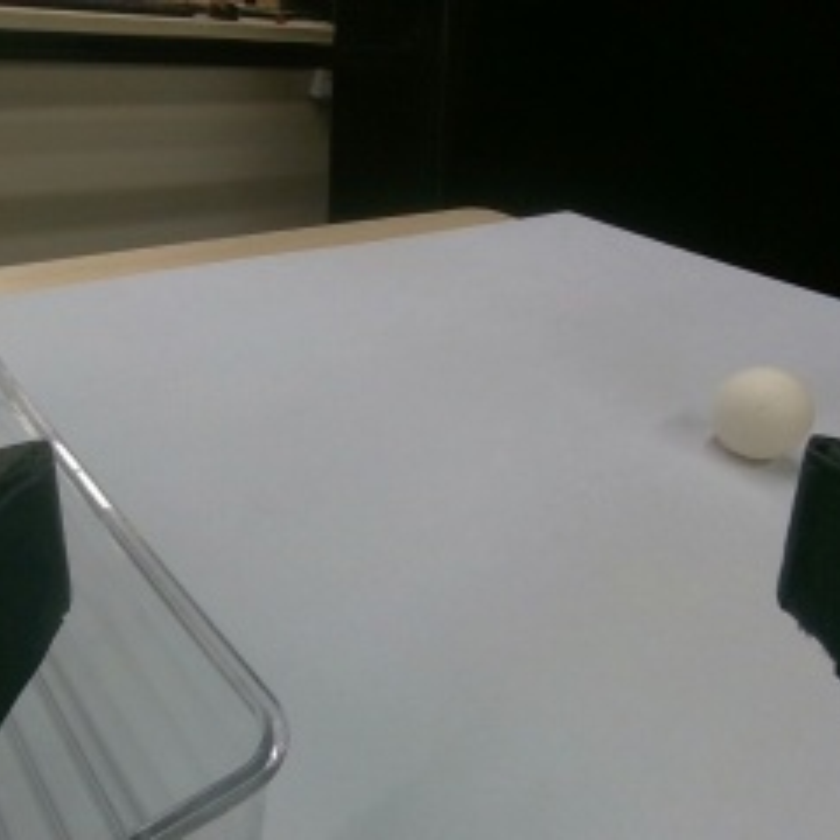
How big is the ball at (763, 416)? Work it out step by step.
Real span ≈ 4.0 cm
Opposite edges: (763, 369), (763, 463)
Span in the image = 463 - 369 = 94 px
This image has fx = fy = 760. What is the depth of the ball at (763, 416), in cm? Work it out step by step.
Distance from the camera = focal length · real span / span in the image = 760 · 4.0 / 94 = 32.3 cm
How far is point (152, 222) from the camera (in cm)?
166.3
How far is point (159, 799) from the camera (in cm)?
17.1
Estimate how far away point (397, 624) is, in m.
0.228
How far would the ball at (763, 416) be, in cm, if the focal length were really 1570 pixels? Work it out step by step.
Distance from the camera = focal length · real span / span in the image = 1570 · 4.0 / 94 = 66.8 cm
